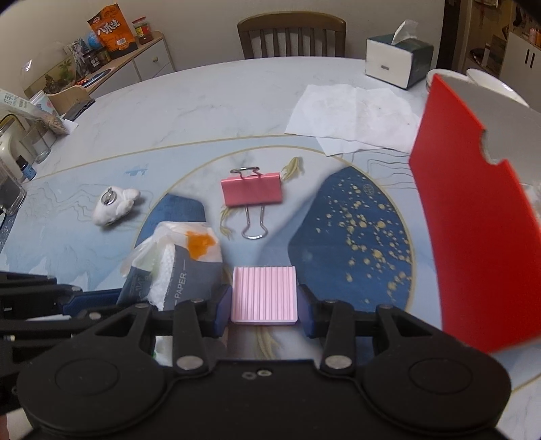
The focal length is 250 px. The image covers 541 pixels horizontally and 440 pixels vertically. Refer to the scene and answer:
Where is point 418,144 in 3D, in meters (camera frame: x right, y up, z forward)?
(0.150, 0.085, 0.203)

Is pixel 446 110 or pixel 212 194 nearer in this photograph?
pixel 446 110

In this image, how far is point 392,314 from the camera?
3.30 inches

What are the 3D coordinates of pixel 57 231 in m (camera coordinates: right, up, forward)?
(-0.276, 0.000, 0.250)

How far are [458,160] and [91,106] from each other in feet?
2.458

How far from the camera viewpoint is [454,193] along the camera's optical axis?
14.4 cm

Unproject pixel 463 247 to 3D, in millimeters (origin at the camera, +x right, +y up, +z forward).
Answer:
(133, -11, 130)

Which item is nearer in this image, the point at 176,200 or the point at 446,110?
the point at 446,110

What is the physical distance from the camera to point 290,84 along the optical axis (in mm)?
357

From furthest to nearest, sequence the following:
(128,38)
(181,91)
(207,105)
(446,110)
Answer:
(128,38), (181,91), (207,105), (446,110)

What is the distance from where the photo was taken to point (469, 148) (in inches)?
4.69

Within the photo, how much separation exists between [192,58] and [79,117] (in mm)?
737

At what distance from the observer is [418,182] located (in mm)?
212

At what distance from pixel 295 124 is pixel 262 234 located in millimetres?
160

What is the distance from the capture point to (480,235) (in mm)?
111

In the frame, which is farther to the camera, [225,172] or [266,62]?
[266,62]

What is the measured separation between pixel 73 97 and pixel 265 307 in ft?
2.654

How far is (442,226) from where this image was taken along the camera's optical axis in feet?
0.538

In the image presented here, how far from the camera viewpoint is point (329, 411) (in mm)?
41

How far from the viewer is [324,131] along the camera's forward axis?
27.3cm

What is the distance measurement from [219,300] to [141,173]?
233mm

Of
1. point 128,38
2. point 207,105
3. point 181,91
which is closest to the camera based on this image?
point 207,105

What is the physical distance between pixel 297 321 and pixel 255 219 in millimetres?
96
